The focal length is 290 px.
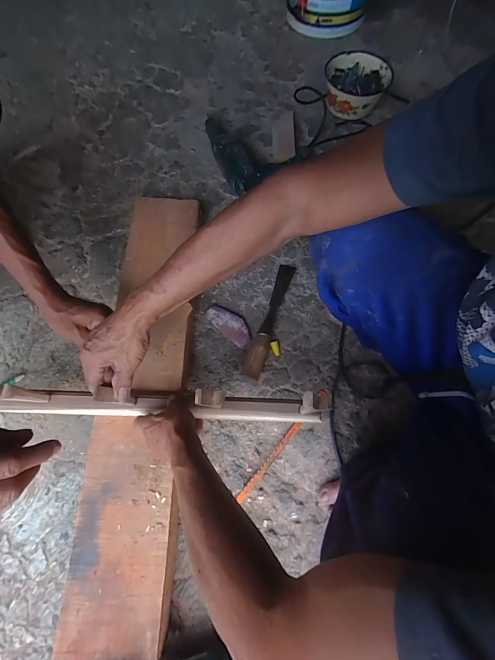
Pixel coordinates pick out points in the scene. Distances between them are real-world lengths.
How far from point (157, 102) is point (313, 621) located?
3.761ft

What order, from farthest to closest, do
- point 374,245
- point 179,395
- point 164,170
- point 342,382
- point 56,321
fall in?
1. point 164,170
2. point 342,382
3. point 179,395
4. point 56,321
5. point 374,245

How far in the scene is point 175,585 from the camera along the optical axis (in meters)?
0.50

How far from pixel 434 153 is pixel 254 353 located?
1.441 ft

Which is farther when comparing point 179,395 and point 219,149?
point 219,149

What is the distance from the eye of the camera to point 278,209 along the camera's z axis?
0.990 ft

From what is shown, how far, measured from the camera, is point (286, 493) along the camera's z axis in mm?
548

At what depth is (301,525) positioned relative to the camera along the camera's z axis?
526 mm

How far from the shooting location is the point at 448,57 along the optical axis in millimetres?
967

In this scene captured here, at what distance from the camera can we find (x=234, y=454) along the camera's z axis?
566 millimetres

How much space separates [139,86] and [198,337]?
2.742ft

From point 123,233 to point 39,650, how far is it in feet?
2.61

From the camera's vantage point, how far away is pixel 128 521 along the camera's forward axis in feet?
1.53

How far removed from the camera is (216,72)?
946 millimetres

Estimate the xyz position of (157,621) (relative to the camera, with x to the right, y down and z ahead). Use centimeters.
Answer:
(-13.2, 42.6, 42.7)

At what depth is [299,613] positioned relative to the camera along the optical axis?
0.580 feet

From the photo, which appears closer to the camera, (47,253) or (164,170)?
(47,253)

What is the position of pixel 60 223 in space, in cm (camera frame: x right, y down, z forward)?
(-46.8, -26.6, 73.1)

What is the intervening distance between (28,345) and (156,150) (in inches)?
23.87

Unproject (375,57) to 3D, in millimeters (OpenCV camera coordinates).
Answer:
(379, -809, 865)

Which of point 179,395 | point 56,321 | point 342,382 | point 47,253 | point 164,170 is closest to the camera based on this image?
point 56,321

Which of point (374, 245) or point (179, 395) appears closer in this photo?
point (374, 245)

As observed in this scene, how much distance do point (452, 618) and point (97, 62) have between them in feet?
4.55
